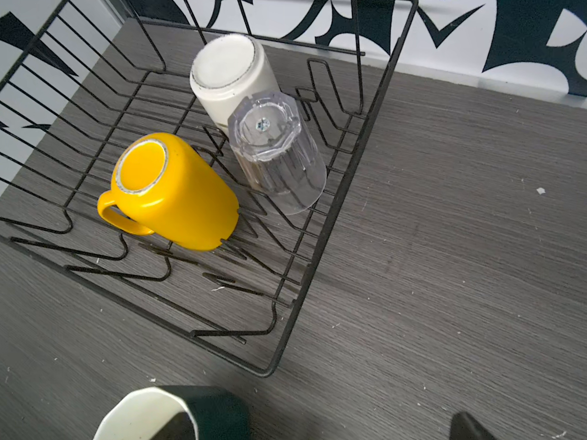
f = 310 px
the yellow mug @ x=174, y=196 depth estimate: 255 millimetres
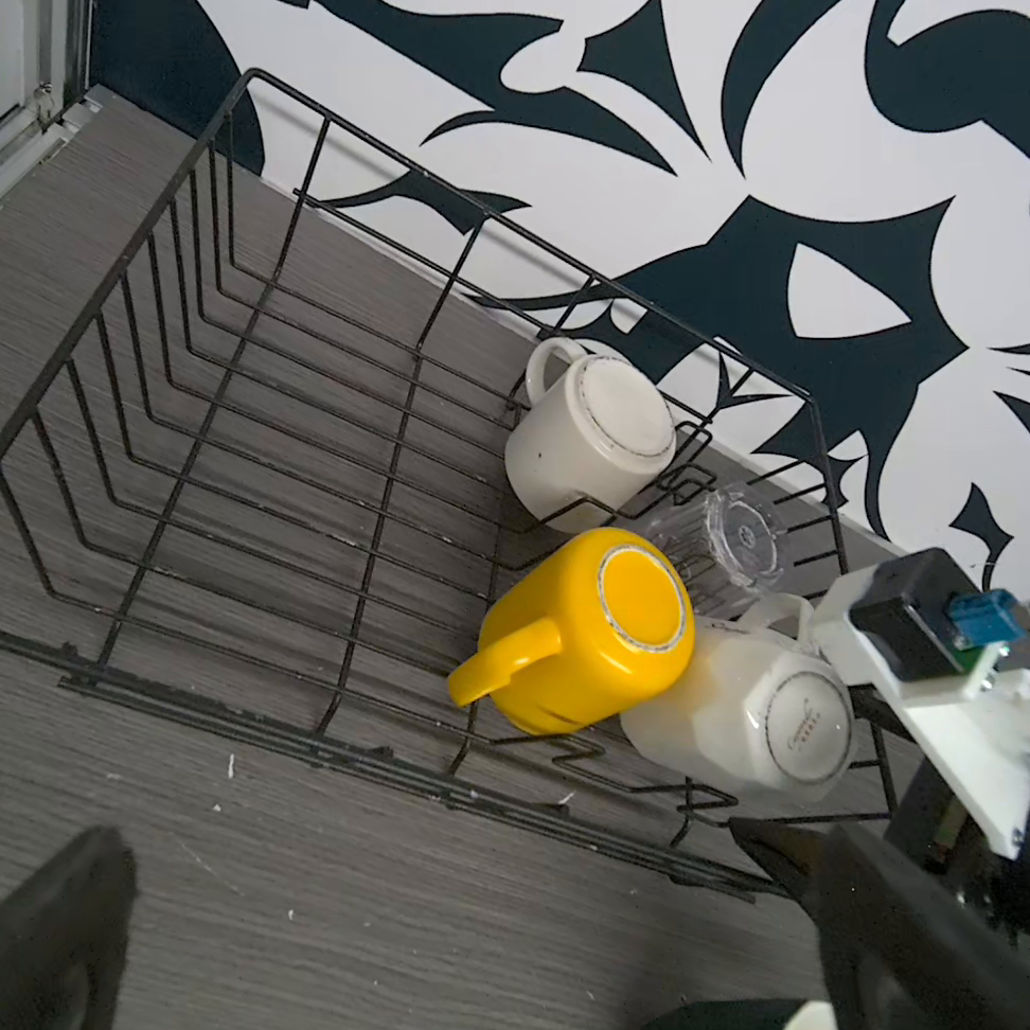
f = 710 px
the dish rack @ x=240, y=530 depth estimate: 391 millimetres
